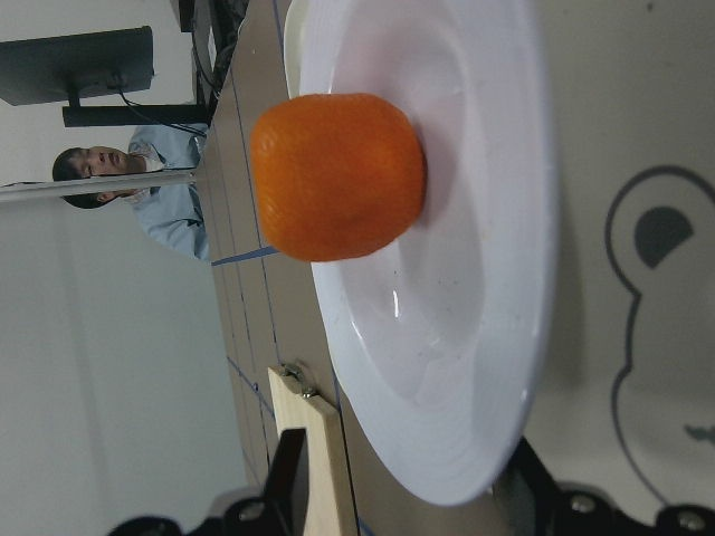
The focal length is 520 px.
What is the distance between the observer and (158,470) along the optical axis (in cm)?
215.6

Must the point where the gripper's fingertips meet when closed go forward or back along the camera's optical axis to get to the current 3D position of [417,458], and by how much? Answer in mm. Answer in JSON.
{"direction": "forward", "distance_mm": 36}

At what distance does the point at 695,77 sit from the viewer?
0.368ft

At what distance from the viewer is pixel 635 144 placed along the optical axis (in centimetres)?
12.9

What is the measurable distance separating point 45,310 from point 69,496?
0.746 metres

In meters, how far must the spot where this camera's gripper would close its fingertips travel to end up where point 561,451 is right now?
0.058

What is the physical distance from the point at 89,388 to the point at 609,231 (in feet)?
7.680

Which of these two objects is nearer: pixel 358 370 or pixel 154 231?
pixel 358 370

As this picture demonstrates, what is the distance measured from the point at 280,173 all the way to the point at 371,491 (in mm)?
284

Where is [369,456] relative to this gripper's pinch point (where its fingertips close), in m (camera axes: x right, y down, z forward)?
(-0.007, 0.079, 0.216)

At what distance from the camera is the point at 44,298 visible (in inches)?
81.29

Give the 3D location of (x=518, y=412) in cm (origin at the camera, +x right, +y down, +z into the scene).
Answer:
(4.0, 3.8, 13.3)

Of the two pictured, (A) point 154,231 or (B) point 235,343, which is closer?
(B) point 235,343

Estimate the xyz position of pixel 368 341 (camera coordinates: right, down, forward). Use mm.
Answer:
(2, 38, 258)

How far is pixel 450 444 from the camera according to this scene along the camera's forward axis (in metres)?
0.173

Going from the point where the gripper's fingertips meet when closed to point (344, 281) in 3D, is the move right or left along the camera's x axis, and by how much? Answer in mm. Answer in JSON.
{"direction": "left", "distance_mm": 21}

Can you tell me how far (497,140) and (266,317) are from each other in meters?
0.590

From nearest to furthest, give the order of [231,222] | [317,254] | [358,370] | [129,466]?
[317,254] → [358,370] → [231,222] → [129,466]

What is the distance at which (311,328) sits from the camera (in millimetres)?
478

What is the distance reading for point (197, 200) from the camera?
5.718 feet

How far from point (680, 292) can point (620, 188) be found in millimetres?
30

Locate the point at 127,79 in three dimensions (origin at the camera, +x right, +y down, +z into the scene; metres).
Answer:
(-0.493, -0.386, 1.075)

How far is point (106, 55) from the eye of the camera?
921 mm

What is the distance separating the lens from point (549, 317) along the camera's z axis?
0.397 ft

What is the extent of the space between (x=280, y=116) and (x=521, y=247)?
111mm

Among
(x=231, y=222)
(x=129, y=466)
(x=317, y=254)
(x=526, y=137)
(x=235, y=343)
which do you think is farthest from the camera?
(x=129, y=466)
